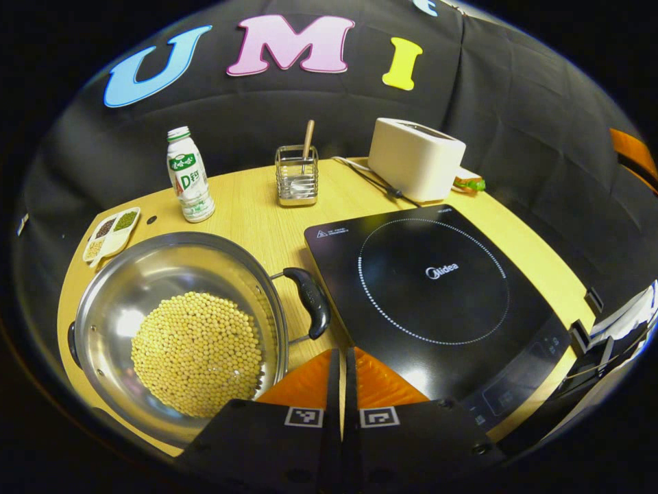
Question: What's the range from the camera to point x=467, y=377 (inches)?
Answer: 5.3 inches

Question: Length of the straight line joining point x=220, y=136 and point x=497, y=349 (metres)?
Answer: 0.787 metres

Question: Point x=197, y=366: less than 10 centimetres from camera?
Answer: no

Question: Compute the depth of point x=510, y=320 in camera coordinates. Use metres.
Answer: 0.173 metres

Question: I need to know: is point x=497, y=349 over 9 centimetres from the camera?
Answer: yes

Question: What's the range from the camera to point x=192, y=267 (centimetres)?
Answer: 24.0 centimetres

